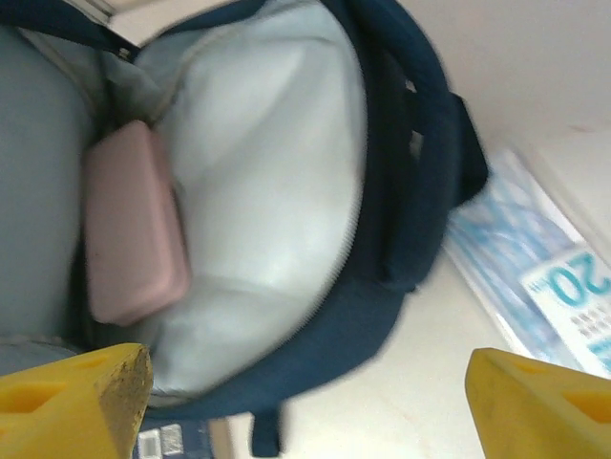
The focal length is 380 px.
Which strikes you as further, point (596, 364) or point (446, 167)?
point (596, 364)

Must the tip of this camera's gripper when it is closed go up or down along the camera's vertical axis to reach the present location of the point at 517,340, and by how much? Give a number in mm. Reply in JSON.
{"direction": "down", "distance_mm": 40}

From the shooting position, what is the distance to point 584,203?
0.796ft

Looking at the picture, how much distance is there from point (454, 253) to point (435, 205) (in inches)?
5.26

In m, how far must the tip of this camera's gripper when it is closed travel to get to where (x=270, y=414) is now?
0.254

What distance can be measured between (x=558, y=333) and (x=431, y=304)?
0.080m

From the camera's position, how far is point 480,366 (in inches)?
3.43

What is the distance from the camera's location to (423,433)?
0.860 ft

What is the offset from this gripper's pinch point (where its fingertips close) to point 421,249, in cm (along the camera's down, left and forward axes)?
(-2.5, -4.9, 6.5)

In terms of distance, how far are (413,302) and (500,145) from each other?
13.3 centimetres

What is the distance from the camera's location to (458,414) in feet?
0.833

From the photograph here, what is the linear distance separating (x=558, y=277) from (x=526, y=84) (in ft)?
0.469

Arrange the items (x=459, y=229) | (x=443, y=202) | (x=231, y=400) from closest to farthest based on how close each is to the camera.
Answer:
(x=443, y=202) → (x=231, y=400) → (x=459, y=229)

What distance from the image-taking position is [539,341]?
0.785ft

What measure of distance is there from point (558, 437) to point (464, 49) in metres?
0.318

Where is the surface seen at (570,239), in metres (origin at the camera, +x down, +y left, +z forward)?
(0.007, -0.174, 0.243)

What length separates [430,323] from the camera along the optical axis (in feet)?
0.903

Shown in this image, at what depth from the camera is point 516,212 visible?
0.261m

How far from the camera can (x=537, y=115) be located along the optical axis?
10.56 inches

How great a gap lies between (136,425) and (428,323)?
0.754 ft

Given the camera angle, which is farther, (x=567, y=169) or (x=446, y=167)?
(x=567, y=169)

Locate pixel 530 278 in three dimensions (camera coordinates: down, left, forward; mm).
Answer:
(33, -152, 249)

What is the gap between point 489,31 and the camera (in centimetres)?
29.9

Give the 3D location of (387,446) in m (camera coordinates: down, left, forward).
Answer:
(0.158, -0.061, 0.272)

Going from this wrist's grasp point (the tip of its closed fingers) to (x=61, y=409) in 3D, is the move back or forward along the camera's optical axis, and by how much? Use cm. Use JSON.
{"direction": "back", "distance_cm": 3.1}

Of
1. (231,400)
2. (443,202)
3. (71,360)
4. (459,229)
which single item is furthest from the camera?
(459,229)
